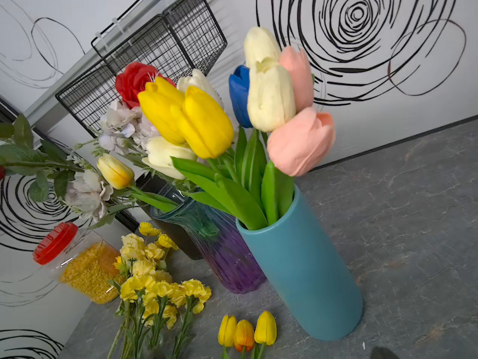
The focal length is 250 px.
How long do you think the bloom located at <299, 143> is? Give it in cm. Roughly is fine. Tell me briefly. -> around 4 cm
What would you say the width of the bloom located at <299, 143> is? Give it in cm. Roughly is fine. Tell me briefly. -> 3 cm wide.
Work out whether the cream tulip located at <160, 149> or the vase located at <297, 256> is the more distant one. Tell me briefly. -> The vase is the more distant one.
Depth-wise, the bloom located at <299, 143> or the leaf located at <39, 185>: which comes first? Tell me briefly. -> The bloom is nearer the lens.
